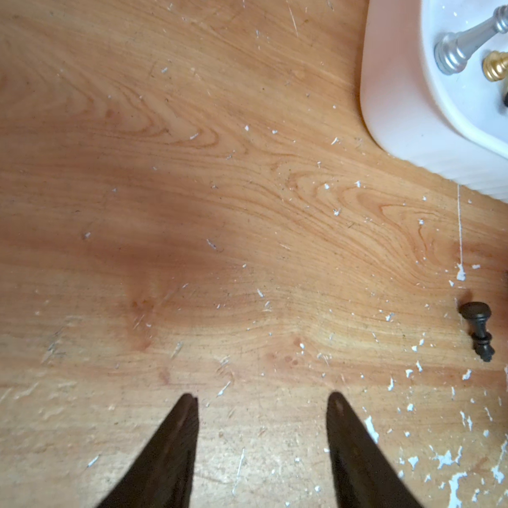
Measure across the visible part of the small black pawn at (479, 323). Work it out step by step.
True span: about 4.3 cm
Opposite edges: (471, 301), (492, 355)
Span in pixels = sqrt((492 - 471)^2 + (355 - 301)^2) = 58 px
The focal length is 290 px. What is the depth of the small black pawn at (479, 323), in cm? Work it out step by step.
Depth = focal length * true span / span in pixels = 290 * 4.3 / 58 = 21.5 cm
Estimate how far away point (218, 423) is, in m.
0.156
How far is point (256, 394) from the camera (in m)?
0.165
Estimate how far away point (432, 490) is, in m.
0.207
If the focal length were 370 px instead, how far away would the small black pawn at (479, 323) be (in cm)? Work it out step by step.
Depth = focal length * true span / span in pixels = 370 * 4.3 / 58 = 27.4 cm
